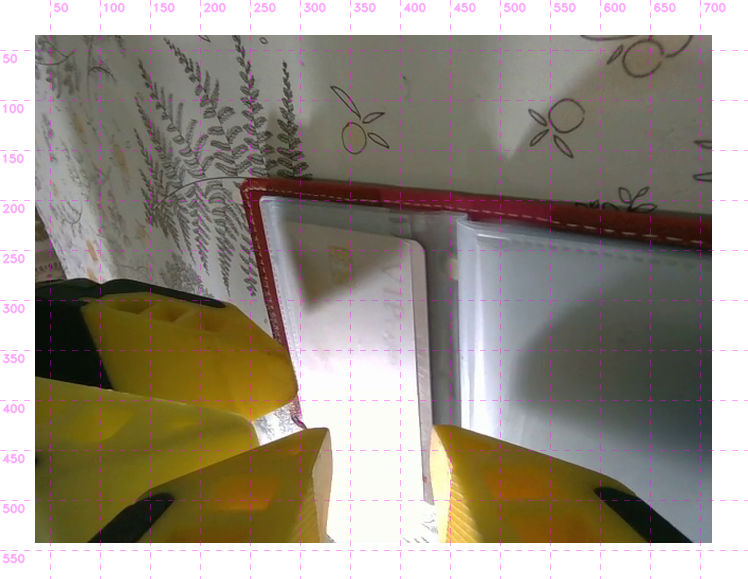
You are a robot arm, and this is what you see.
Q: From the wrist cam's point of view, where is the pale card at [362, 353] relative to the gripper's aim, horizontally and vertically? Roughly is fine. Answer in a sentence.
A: Move 5 millimeters to the left and 2 millimeters up to align with the pale card at [362, 353].
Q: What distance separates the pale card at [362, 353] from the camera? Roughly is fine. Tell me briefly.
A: Around 124 millimeters.
